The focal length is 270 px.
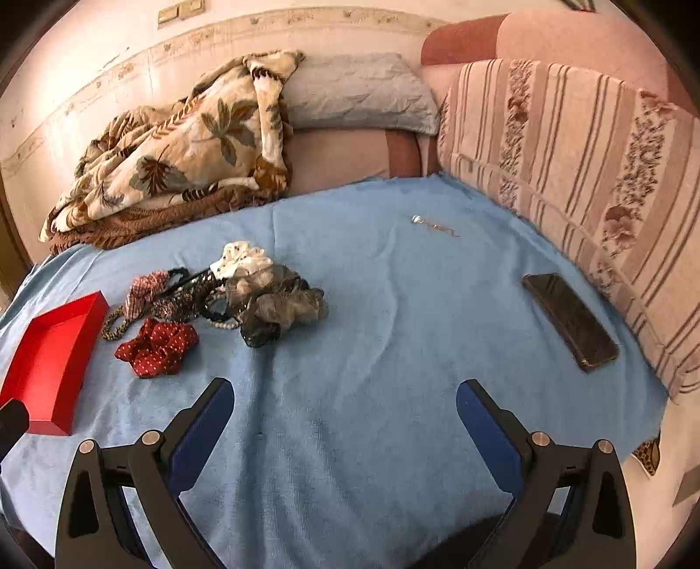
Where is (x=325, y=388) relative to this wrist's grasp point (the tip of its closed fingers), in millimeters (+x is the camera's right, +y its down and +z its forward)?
(-18, 36, 91)

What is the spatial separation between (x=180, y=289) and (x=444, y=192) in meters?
0.537

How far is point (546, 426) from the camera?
6.51 inches

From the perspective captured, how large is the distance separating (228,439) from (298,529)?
9.1cm

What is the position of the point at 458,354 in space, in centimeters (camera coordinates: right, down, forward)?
(10.7, 4.9, 23.5)

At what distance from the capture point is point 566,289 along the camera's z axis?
27.5 cm

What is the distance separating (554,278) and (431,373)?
0.822 feet

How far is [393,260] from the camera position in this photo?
35.2cm

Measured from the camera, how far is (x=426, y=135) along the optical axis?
57.7cm

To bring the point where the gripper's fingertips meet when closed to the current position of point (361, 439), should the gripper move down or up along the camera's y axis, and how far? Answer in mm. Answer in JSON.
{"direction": "down", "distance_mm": 67}

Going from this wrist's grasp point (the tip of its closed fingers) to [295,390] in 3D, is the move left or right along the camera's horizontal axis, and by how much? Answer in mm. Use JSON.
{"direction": "left", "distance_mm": 44}

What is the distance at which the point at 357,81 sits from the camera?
476mm

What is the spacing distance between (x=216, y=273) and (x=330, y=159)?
0.420 m

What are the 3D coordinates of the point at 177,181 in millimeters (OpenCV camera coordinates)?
(-353, -254, 442)

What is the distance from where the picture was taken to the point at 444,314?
0.274 m

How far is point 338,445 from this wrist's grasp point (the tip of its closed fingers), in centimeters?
8.7

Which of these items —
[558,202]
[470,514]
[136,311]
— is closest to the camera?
[470,514]

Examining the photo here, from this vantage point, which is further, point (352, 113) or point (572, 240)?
point (352, 113)

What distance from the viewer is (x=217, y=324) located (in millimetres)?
281

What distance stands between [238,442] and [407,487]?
0.437 ft

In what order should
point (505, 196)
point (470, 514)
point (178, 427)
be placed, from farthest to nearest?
point (505, 196) → point (470, 514) → point (178, 427)

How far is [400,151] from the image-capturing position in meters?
0.593

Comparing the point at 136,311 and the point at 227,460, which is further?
the point at 136,311

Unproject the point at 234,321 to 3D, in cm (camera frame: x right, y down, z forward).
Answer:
(-12.7, 2.1, 28.8)

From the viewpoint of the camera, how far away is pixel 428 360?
0.233 metres
